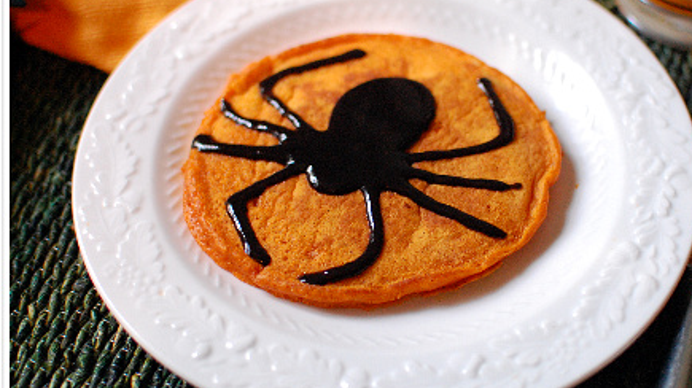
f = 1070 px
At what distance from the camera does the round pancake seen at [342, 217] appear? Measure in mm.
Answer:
About 395 millimetres
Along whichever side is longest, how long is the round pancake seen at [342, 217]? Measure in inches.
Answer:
About 5.6 inches
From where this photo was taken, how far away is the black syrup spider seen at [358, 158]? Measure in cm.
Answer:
About 40.9 centimetres
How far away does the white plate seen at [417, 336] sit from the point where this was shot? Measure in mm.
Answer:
About 373 millimetres
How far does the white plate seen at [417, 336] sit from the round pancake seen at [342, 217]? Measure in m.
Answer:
About 0.054 metres
